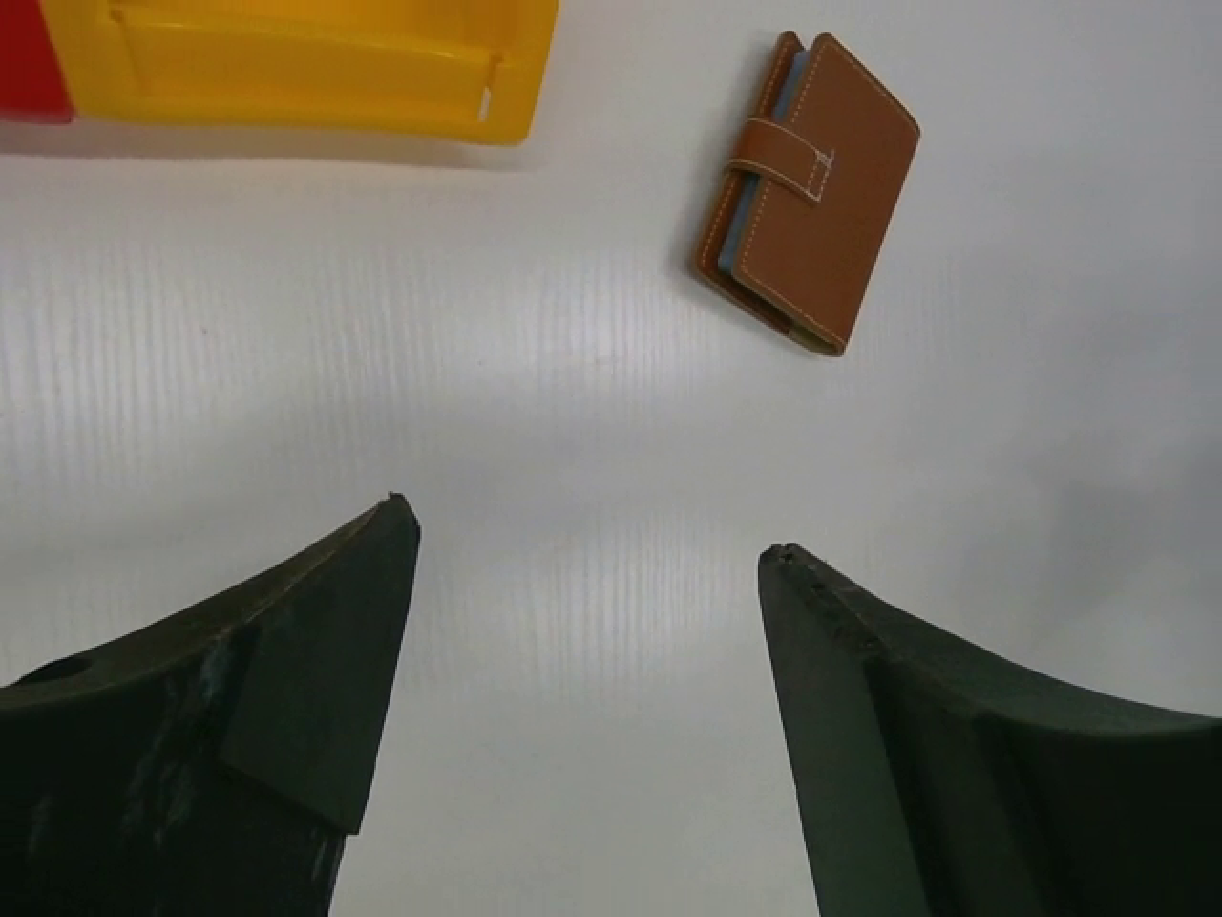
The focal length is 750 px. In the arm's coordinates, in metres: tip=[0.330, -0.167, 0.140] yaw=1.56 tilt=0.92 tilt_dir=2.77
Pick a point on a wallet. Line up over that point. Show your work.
Wallet: pixel (816, 170)
Where the gripper would land: (451, 511)
Gap right in the picture ≈ 0.132 m
Gap up in the picture ≈ 0.126 m
Picture right, in the arm's axes = (cos(yaw), sin(yaw)) = (cos(1.56), sin(1.56)) = (0.011, 1.000)
Picture up, in the arm's axes = (-sin(yaw), cos(yaw)) = (-1.000, 0.011)
Move = gap right * picture right + gap up * picture up = 0.132 * (0.011, 1.000) + 0.126 * (-1.000, 0.011) = (-0.125, 0.133) m
New position = tip + move = (0.330, -0.167) + (-0.125, 0.133) = (0.205, -0.034) m
Length of the move = sqrt((-0.125)^2 + 0.133^2) = 0.183 m
Lined up to begin with (within 0.02 m)? 0.183 >= 0.02, so no
